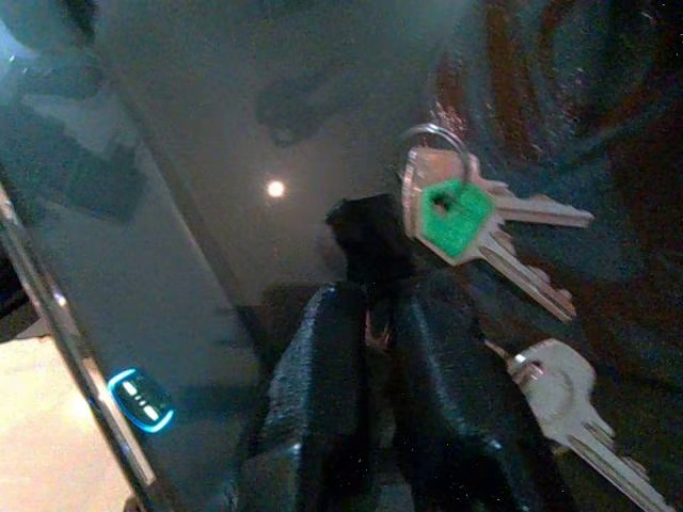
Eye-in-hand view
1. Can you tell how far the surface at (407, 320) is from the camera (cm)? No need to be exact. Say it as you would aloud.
Eight centimetres
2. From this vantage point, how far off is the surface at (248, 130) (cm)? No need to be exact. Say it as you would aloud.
Twelve centimetres
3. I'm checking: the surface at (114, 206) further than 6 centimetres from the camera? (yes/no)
Yes
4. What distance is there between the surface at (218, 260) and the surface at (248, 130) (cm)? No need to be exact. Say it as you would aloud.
Four centimetres
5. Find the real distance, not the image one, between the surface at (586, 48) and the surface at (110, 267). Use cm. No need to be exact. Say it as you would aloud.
Fourteen centimetres
